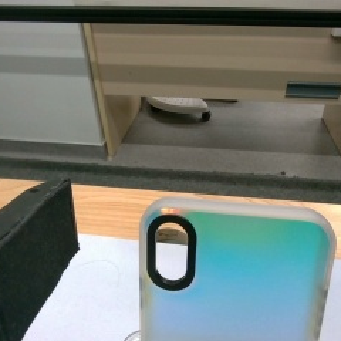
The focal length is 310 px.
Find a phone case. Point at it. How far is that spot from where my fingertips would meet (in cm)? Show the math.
Where the fingertips would meet: pixel (214, 188), depth: about 11.2 cm
Phone case: pixel (236, 277), depth: about 12.2 cm
Forward = object depth - fingertip depth = 12.2 - 11.2 = 1.0 cm
Right of the fingertips: about 1.0 cm
Down from the fingertips: about 3.6 cm
Total distance = sqrt(forward^2 + right^2 + down^2) = sqrt(1.0^2 + 1.0^2 + 3.6^2) = 3.9 cm
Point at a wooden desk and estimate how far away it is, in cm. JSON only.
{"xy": [230, 64], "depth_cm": 121.8}
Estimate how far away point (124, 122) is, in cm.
168.8
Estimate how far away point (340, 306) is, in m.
0.23
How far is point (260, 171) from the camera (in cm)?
146.2
